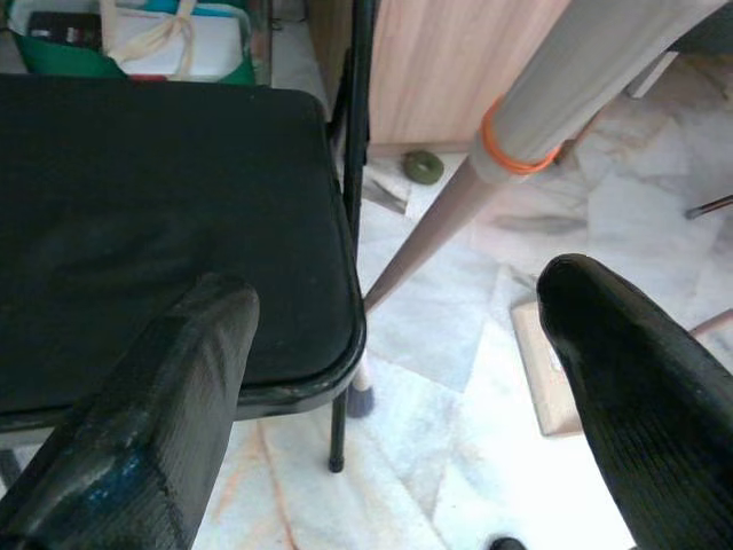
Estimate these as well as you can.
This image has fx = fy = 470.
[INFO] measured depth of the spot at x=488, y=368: 856 millimetres
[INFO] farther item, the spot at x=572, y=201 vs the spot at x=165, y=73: The spot at x=572, y=201
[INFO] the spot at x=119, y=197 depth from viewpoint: 416 millimetres
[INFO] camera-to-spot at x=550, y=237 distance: 1046 millimetres
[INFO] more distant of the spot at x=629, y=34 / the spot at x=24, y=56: The spot at x=24, y=56
